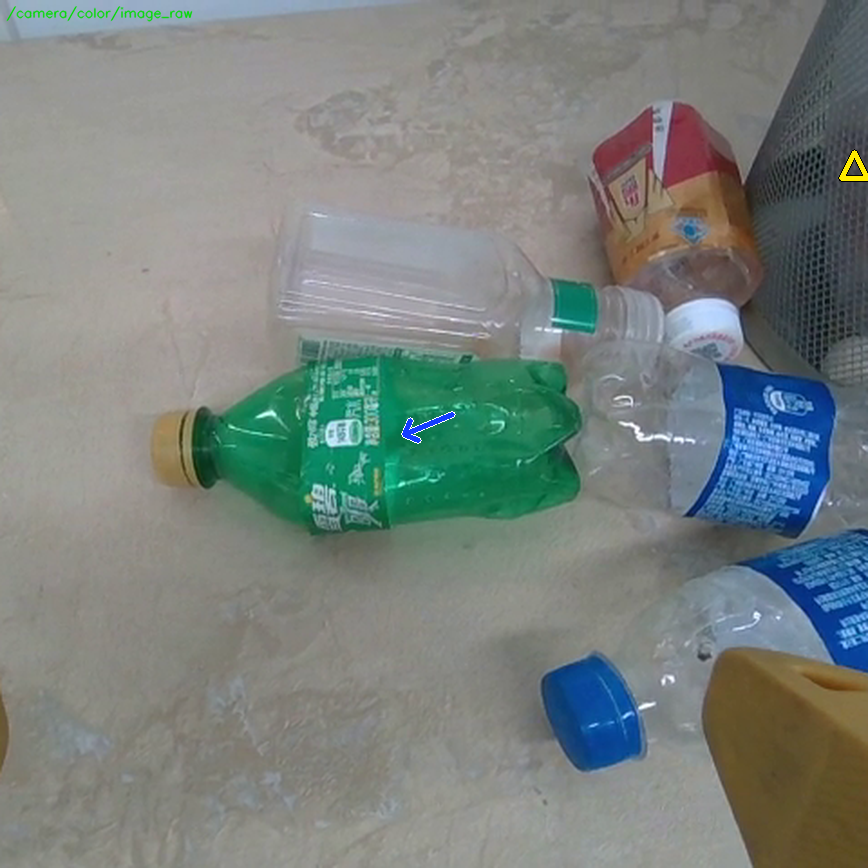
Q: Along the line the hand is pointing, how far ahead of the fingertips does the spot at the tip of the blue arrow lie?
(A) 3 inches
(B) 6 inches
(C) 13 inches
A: (B)
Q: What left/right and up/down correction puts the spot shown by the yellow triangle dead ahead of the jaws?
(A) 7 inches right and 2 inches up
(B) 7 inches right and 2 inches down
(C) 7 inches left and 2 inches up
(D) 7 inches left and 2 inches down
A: (A)
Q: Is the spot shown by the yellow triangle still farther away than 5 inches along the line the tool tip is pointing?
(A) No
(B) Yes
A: (B)
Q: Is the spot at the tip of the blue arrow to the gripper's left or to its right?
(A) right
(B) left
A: (A)
